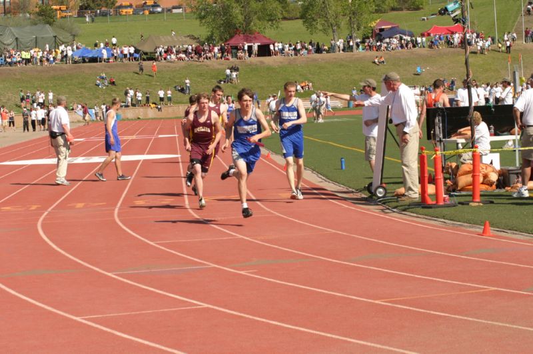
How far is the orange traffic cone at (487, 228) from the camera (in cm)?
1037.5
